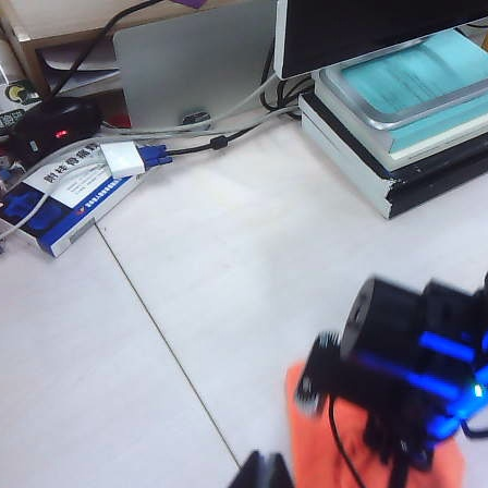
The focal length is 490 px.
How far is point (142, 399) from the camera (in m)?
0.484
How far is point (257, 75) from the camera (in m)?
0.715
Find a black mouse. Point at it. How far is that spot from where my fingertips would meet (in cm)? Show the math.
Where the fingertips would meet: pixel (265, 460), depth ~ 9.5 cm
Black mouse: pixel (63, 120), depth ~ 60.0 cm
Ahead = object depth - fingertip depth = 60.0 - 9.5 = 50.5 cm
Right of the fingertips ~ -29.3 cm
Down from the fingertips ~ -21.0 cm
Distance = sqrt(ahead**2 + right**2 + down**2) = sqrt(50.5**2 + (-29.3)**2 + (-21.0)**2) = 62.0 cm
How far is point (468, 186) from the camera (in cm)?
72.3
